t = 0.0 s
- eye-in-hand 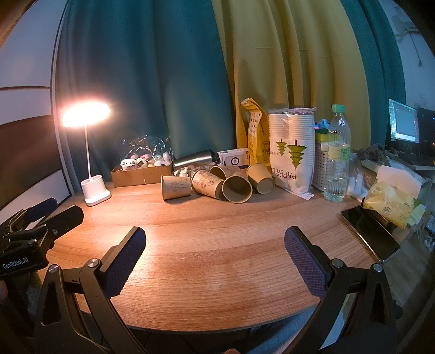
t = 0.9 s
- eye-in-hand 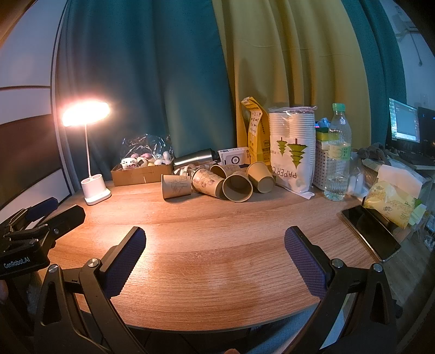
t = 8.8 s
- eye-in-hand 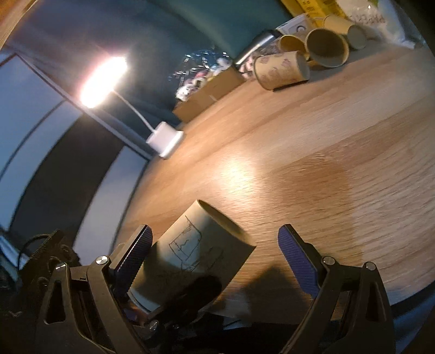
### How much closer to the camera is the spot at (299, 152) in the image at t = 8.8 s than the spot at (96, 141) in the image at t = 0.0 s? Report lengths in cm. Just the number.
41.7

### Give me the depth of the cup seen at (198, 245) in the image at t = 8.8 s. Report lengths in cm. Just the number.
8.8

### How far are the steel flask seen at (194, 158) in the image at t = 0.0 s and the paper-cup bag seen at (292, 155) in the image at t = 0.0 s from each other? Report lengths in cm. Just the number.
35.7

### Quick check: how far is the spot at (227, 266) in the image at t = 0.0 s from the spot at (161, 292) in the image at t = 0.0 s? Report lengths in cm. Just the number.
11.2

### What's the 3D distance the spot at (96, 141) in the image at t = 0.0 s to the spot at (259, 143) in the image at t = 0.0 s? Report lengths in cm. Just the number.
66.3

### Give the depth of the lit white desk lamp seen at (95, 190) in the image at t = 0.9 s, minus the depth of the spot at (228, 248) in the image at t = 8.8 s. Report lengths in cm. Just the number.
40.2

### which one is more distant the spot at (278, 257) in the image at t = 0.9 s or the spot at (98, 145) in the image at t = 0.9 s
spot at (98, 145) in the image at t = 0.9 s

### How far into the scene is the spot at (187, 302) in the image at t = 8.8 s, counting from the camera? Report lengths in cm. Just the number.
7.6

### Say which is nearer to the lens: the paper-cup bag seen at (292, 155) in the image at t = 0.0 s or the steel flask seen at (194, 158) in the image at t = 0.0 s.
paper-cup bag

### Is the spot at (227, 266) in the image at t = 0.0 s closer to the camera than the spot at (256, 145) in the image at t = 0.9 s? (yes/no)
yes

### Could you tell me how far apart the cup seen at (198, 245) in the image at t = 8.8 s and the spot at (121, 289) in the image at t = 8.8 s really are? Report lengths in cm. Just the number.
5.0

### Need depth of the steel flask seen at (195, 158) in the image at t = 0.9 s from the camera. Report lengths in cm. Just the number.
61.9

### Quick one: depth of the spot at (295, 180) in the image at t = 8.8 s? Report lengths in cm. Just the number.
15.0

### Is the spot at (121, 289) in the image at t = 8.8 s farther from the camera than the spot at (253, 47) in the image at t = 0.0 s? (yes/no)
no

